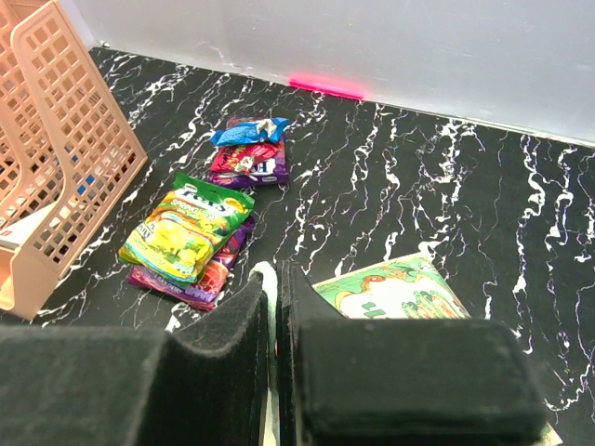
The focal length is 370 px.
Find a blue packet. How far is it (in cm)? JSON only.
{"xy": [261, 130], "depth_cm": 57.0}
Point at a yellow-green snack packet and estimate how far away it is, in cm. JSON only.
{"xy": [199, 214], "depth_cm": 50.1}
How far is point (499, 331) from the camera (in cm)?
3.4
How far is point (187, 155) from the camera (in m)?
0.657
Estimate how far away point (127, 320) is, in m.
0.492
